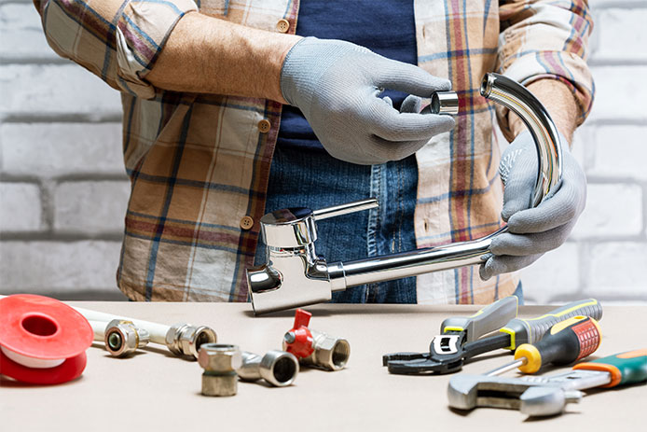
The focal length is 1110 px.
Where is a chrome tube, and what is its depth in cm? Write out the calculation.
Location: (483, 243)
Endpoints: (341, 290), (548, 115)
Size in pixels = √((548 - 341)² + (290 - 115)²) = 271 px
Physical size ≈ 30.6 cm
Distance = focal length · physical size / size in pixels = 1110 · 30.6 / 271 = 125.3 cm
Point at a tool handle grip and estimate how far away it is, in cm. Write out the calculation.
Location: (548, 321)
Endpoints: (500, 330), (598, 303)
Size in pixels = √((598 - 500)² + (330 - 303)²) = 102 px
Physical size ≈ 10.0 cm
Distance = focal length · physical size / size in pixels = 1110 · 10.0 / 102 = 108.8 cm
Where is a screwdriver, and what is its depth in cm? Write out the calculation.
Location: (557, 346)
Endpoints: (486, 375), (598, 327)
Size in pixels = √((598 - 486)² + (375 - 327)²) = 122 px
Physical size ≈ 11.2 cm
Distance = focal length · physical size / size in pixels = 1110 · 11.2 / 122 = 101.9 cm
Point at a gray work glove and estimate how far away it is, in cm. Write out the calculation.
Location: (357, 101)
Endpoints: (284, 63), (447, 131)
Size in pixels = √((447 - 284)² + (131 - 63)²) = 177 px
Physical size ≈ 19.6 cm
Distance = focal length · physical size / size in pixels = 1110 · 19.6 / 177 = 122.9 cm
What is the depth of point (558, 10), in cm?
156.8
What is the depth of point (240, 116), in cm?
147.7
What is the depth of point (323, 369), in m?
1.028
